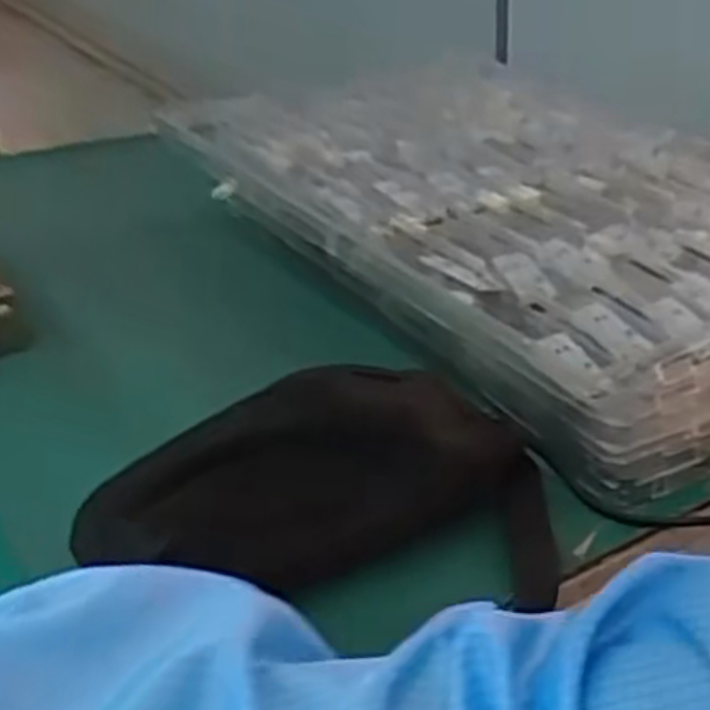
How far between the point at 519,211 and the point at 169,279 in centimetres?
26.5

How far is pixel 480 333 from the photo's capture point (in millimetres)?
578

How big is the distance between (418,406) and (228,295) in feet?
1.063

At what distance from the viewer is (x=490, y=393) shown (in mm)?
584

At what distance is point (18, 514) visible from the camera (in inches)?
22.75

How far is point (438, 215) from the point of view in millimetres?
735

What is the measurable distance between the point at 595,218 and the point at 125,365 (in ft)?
1.141

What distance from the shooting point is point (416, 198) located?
0.757 meters

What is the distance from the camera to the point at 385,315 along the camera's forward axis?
2.267ft

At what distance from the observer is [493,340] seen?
56.7 cm

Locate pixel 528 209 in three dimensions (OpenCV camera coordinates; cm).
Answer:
(12.6, -10.2, 71.8)

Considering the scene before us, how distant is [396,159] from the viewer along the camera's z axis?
32.66 inches

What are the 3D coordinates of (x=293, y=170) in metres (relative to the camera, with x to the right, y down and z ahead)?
(-0.040, -0.136, 0.805)

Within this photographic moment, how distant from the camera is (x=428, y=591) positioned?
458 millimetres

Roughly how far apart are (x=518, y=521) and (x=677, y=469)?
0.330 ft

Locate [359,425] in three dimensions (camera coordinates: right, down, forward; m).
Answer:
(0.004, 0.034, 0.475)

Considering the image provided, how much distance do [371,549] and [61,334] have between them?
371 mm

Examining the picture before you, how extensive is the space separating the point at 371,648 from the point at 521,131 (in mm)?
546
